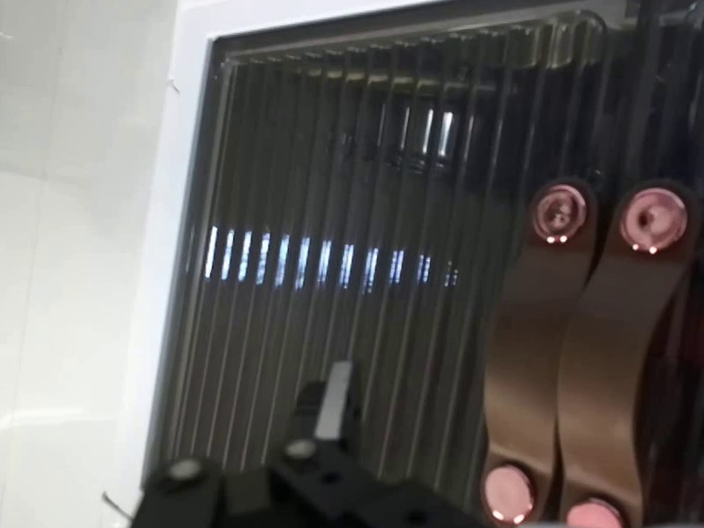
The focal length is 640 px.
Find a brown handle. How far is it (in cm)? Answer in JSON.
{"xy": [656, 224], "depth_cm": 14.8}
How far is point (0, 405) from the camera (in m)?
1.136
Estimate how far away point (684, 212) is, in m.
0.145
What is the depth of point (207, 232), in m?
0.271
